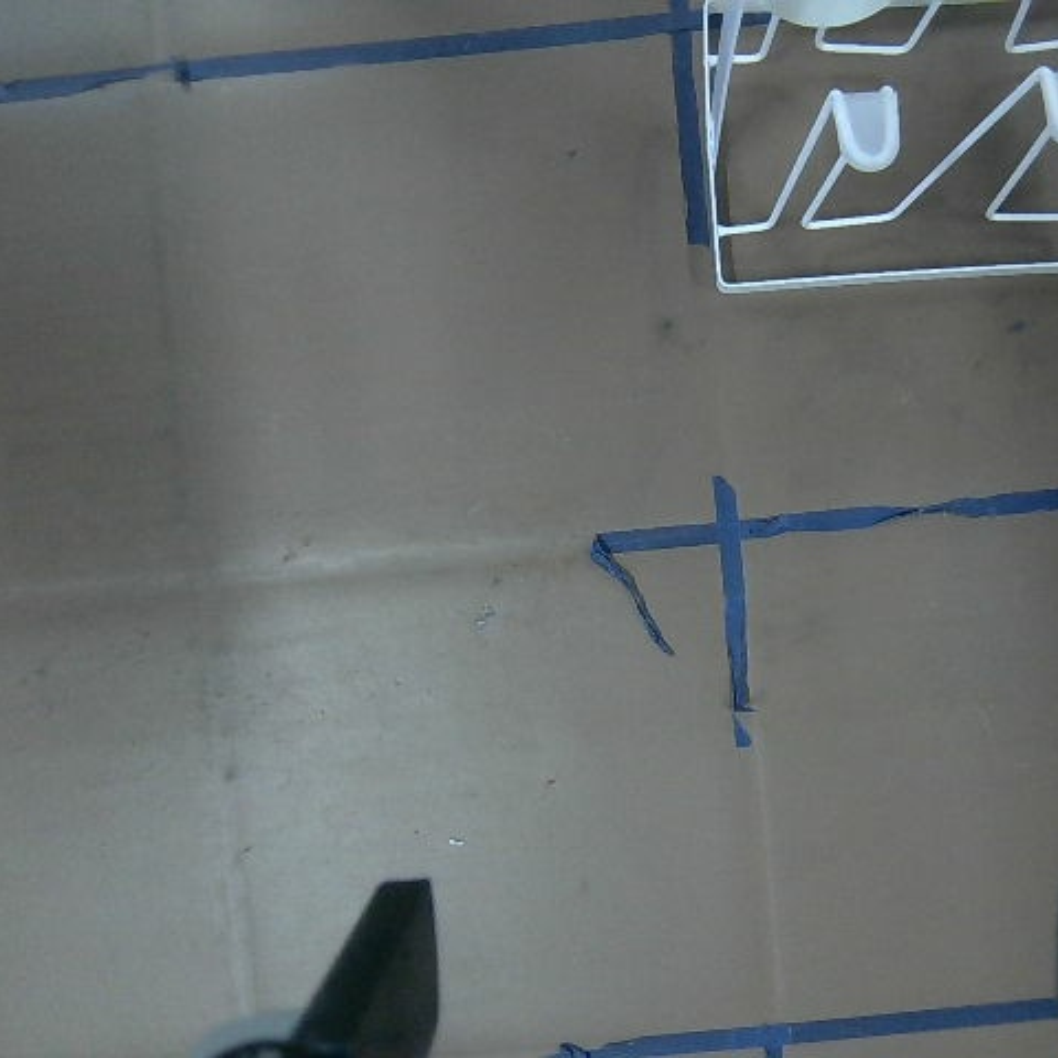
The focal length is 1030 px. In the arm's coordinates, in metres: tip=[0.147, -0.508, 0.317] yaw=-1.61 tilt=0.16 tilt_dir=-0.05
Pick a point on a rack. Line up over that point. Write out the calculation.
Rack: pixel (959, 199)
Spot straight below the gripper: (695, 686)
Offset right in the image ≈ 0.130 m
Offset up in the image ≈ 0.225 m
Image right, in the arm's axes = (cos(yaw), sin(yaw)) = (cos(-1.61), sin(-1.61)) = (-0.039, -0.999)
Image up, in the arm's axes = (-sin(yaw), cos(yaw)) = (0.999, -0.039)
Move = offset right · image right + offset up · image up = 0.130 · (-0.039, -0.999) + 0.225 · (0.999, -0.039) = (0.220, -0.139) m
New position = tip + move = (0.147, -0.508) + (0.220, -0.139) = (0.367, -0.647) m
Distance to move = √(0.220² + (-0.139)²) = 0.260 m
Lined up before moving (within 0.02 m)? 0.260 ≥ 0.02, so no
